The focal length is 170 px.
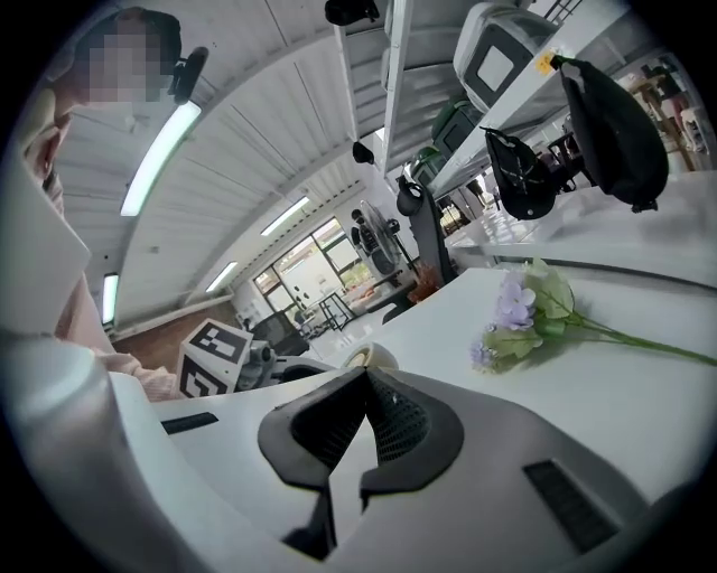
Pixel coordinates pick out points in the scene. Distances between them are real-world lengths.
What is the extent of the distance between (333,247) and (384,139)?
3555 millimetres

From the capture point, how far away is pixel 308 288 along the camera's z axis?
4258 mm

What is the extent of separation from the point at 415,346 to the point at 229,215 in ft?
11.271

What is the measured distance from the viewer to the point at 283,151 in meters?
1.953

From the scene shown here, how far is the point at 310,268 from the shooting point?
421.4cm

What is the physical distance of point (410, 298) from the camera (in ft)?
2.447

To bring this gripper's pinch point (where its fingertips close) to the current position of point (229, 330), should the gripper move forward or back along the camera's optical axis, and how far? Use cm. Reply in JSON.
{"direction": "forward", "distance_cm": 5.2}

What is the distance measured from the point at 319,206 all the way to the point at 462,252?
4.184 m

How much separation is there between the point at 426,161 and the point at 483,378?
105.3 cm

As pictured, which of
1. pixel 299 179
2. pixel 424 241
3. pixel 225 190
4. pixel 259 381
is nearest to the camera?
pixel 259 381

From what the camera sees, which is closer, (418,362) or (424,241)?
(418,362)

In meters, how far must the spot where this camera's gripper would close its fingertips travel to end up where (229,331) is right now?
0.155

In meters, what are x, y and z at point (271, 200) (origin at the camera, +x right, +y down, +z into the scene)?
(-1.709, -1.533, 2.673)

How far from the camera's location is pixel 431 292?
79.5 centimetres

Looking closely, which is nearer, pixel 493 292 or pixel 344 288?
pixel 493 292

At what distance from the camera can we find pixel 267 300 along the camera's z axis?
167.67 inches

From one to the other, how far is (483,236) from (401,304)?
0.604 metres

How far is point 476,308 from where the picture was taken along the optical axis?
0.327 meters

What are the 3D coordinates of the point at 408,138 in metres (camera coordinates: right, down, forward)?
(0.290, -0.990, 0.911)

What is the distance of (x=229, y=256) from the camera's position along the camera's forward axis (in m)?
3.259

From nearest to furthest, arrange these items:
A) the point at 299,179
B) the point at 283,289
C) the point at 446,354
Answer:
the point at 446,354, the point at 299,179, the point at 283,289

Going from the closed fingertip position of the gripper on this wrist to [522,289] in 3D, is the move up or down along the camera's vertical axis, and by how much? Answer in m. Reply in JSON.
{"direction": "up", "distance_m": 0.048}

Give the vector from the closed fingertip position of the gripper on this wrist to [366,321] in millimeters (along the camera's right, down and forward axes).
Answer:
(38, 624, 2915)

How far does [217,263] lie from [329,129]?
11.558 ft

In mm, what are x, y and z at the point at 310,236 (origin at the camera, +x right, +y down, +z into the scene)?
(-1399, -1236, 4148)

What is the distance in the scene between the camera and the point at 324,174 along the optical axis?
309.0 centimetres
